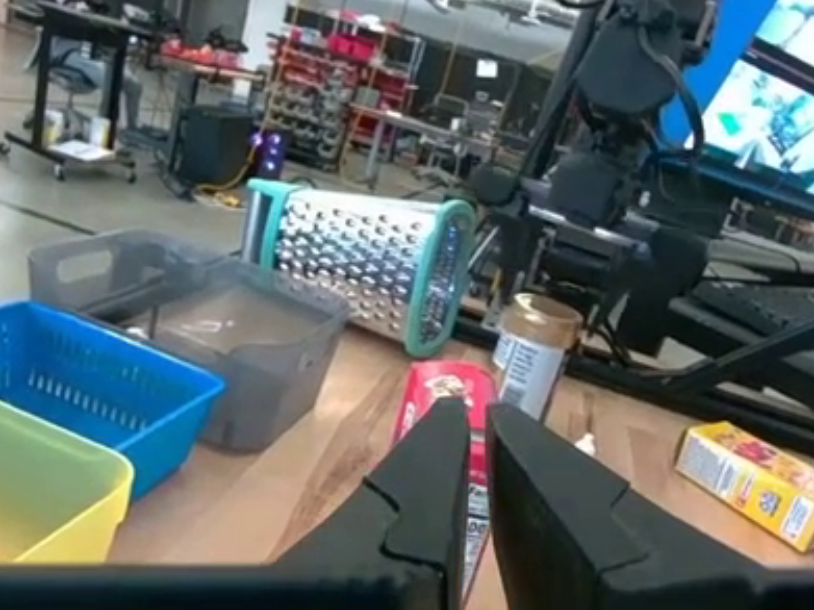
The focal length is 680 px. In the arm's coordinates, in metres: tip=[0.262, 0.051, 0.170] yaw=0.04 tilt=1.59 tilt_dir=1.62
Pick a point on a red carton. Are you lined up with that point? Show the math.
Red carton: pixel (440, 377)
Spot straight below the gripper: below the picture
Error right in the picture ≈ 0.021 m
Error up in the picture ≈ 0.202 m
Picture right, in the arm's axes = (cos(yaw), sin(yaw)) = (cos(0.04), sin(0.04)) = (0.999, 0.040)
Picture up, in the arm's axes = (-sin(yaw), cos(yaw)) = (-0.040, 0.999)
Move = error right × picture right + error up × picture up = 0.021 × (0.999, 0.040) + 0.202 × (-0.040, 0.999) = (0.013, 0.203) m
New position = tip + move = (0.262, 0.051) + (0.013, 0.203) = (0.275, 0.254) m
Distance to move = √(0.013² + 0.203²) = 0.203 m
Lined up (within 0.02 m)? 0.203 ≥ 0.02, so no
